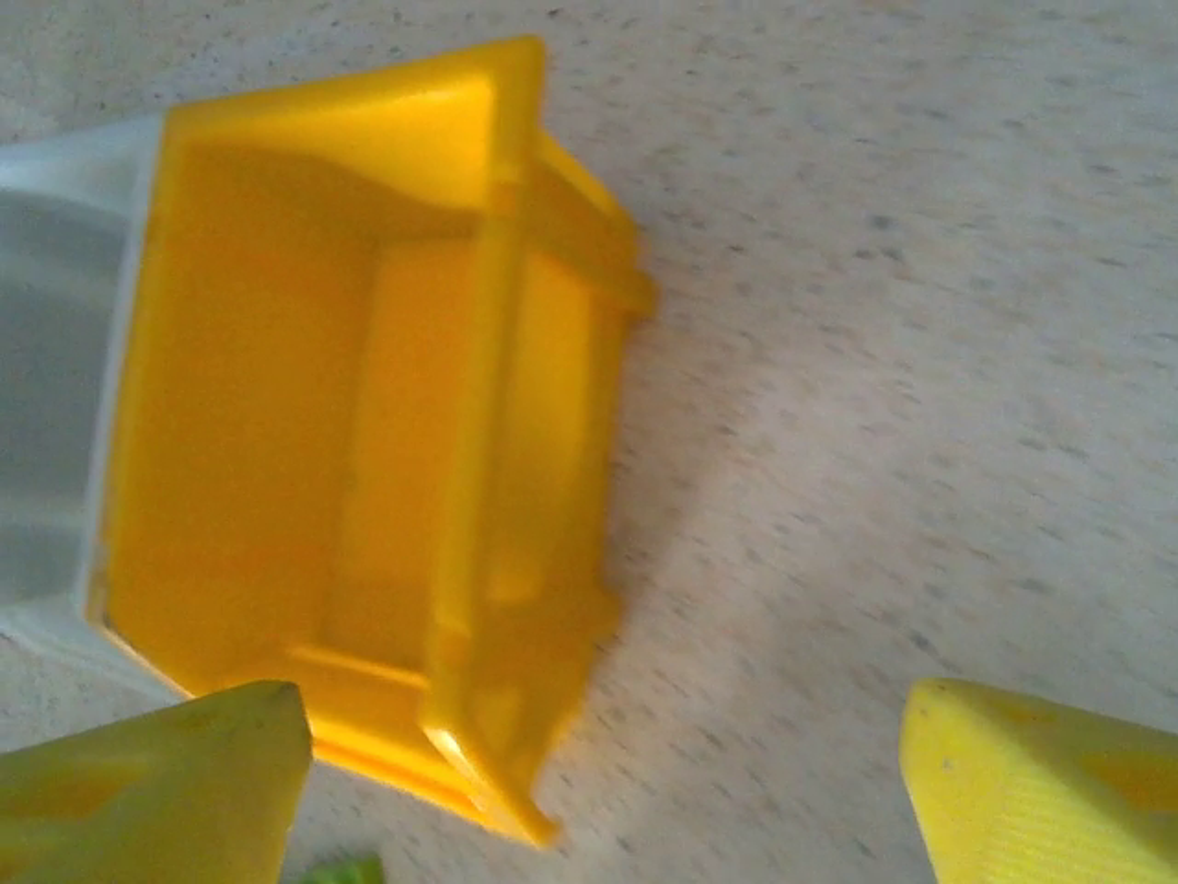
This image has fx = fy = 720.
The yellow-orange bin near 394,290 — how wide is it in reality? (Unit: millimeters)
130
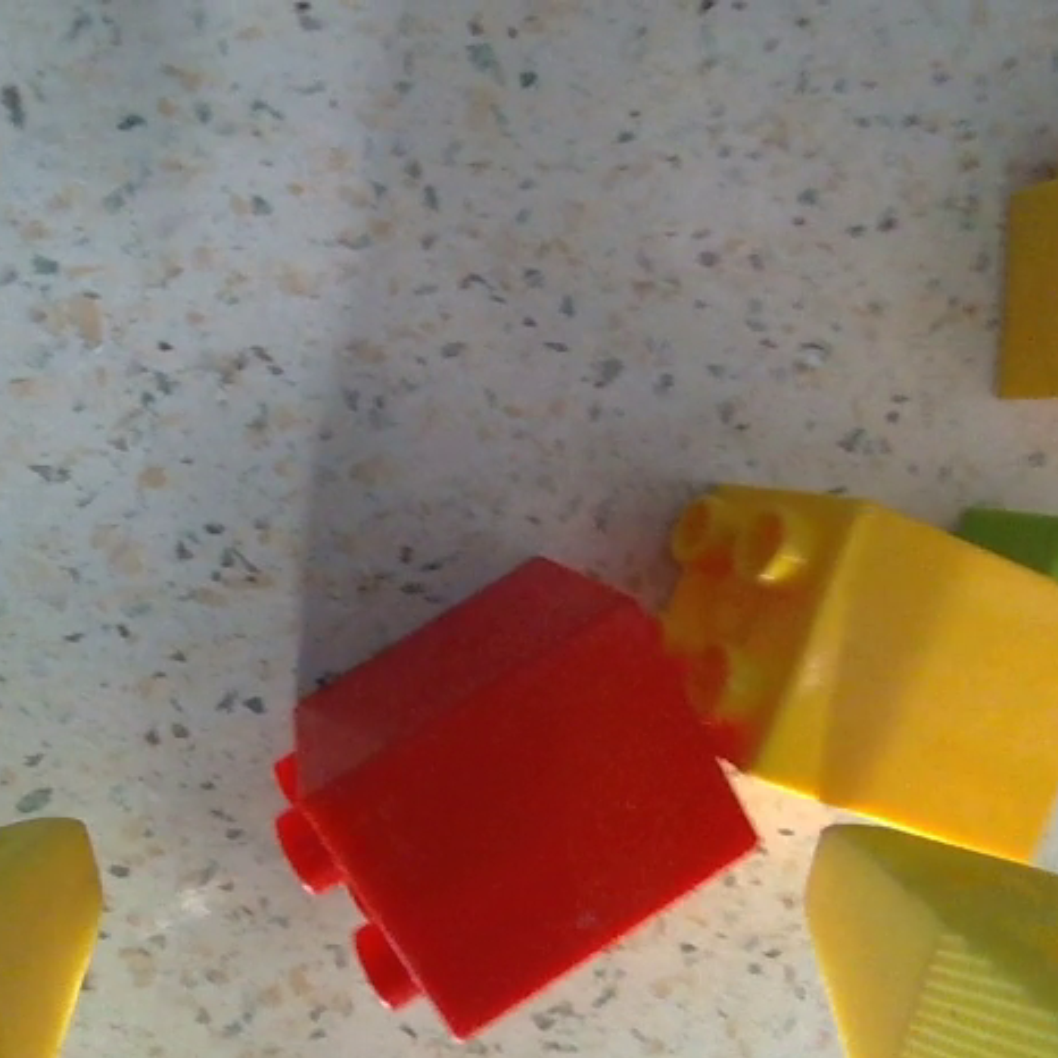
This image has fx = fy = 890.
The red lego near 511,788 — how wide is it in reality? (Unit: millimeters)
39
